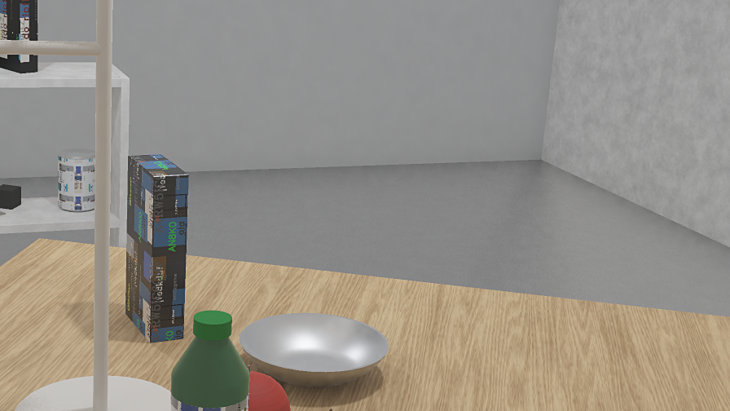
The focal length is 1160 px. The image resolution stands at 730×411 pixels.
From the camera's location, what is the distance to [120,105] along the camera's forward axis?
2.136 metres

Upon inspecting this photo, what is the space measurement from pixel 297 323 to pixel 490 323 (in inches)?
9.77

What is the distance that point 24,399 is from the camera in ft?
3.466

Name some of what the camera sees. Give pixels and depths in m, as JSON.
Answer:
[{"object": "bottle", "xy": [210, 369], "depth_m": 0.894}, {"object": "box", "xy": [156, 246], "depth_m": 1.208}, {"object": "bowl", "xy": [314, 348], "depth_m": 1.236}]

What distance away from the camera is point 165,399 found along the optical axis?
1.077 m

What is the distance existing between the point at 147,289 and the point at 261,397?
0.292 m

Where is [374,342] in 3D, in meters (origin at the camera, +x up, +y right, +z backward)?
(-0.144, 0.010, -1.212)

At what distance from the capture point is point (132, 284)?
4.187 feet

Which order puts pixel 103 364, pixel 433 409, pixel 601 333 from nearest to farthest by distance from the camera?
1. pixel 103 364
2. pixel 433 409
3. pixel 601 333

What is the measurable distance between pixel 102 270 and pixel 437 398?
0.362 m

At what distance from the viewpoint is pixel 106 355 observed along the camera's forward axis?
40.60 inches

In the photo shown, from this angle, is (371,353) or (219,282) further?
(219,282)

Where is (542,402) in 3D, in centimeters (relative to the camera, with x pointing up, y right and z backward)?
(-19.8, 17.8, -116.5)

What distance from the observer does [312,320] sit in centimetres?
125.1

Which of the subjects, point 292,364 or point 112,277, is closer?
point 292,364

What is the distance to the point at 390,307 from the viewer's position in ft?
4.555

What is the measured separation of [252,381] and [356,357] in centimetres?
23.3

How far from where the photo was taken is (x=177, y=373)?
0.904 meters
